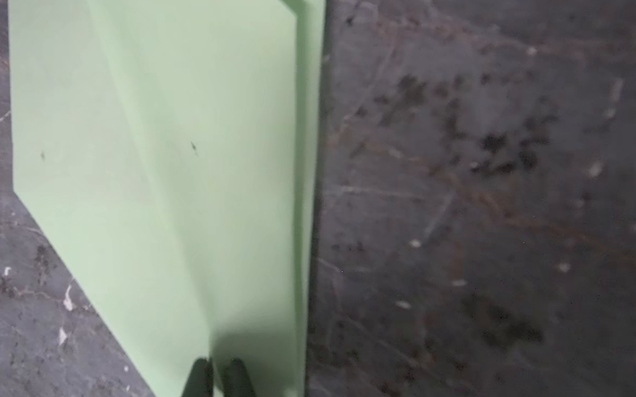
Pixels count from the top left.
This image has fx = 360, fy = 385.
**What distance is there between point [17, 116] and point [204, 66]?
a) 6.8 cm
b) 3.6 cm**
a

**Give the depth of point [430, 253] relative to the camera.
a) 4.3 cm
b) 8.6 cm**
b

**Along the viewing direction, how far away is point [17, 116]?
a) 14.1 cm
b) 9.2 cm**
b

